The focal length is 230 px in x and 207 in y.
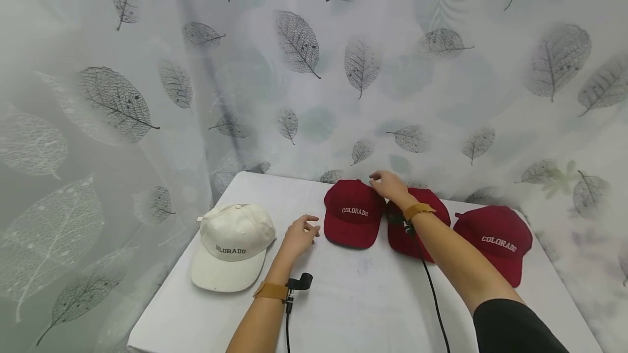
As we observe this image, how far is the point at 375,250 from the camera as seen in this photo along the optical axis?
660 millimetres

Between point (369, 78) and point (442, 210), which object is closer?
point (369, 78)

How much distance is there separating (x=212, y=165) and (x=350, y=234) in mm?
526

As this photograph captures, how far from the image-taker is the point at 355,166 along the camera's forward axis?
0.822 meters

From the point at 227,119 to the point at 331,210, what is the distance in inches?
18.22

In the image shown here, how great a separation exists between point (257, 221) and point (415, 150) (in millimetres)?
534

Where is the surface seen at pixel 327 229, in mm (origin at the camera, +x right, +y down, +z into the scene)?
(47, 179, 702)

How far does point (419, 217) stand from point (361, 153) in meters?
0.321

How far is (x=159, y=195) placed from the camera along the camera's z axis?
1.608 ft

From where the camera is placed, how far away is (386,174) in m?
0.645

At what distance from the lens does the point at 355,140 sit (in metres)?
0.738

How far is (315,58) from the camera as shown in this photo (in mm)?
600

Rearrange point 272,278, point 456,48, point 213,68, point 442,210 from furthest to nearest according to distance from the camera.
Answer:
1. point 442,210
2. point 213,68
3. point 456,48
4. point 272,278

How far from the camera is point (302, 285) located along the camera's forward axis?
51.3 cm

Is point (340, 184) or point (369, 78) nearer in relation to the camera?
point (369, 78)

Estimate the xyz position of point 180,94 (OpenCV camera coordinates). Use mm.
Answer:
(-288, -200, 507)

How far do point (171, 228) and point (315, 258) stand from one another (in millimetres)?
383

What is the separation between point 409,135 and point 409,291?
47.7 centimetres

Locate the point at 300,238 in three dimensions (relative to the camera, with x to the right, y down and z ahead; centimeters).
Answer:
(-2.7, 16.2, 54.8)

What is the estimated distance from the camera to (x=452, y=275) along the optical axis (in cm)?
41.9

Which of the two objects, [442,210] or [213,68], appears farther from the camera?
[442,210]

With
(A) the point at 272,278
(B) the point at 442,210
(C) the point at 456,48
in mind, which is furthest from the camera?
(B) the point at 442,210

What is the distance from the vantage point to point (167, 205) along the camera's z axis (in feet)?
1.754
